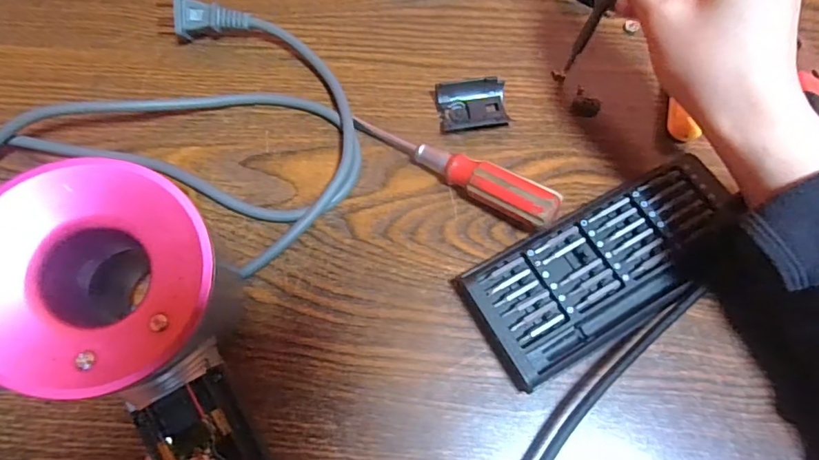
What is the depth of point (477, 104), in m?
0.304
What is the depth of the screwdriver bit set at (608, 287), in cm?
26.6
